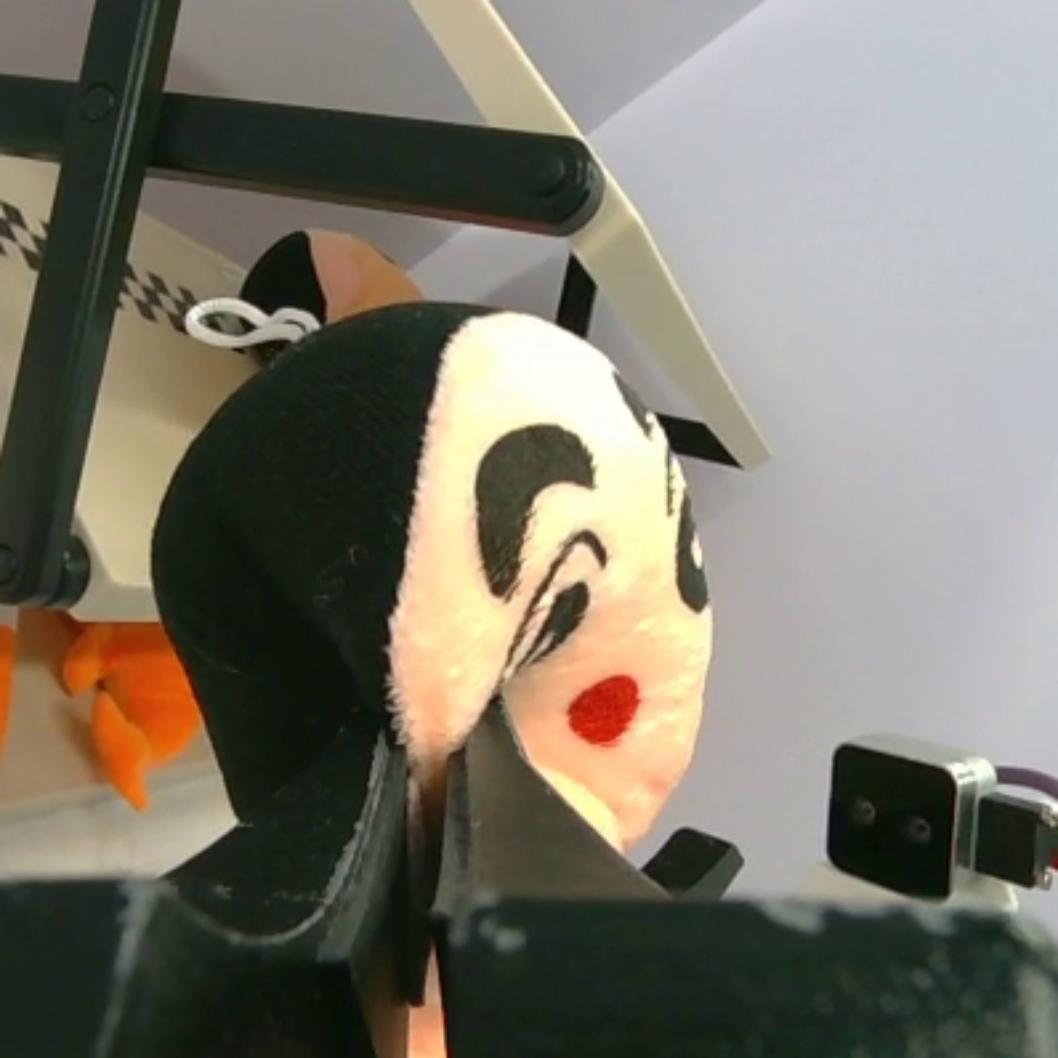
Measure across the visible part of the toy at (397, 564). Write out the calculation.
Physical size ≈ 8.4 cm
Edges: (155, 548), (704, 585)
Size in the image = √((704 - 155)² + (585 - 548)²) = 550 px
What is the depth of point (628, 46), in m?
0.757
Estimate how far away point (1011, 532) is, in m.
0.702
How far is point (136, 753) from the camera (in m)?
0.582
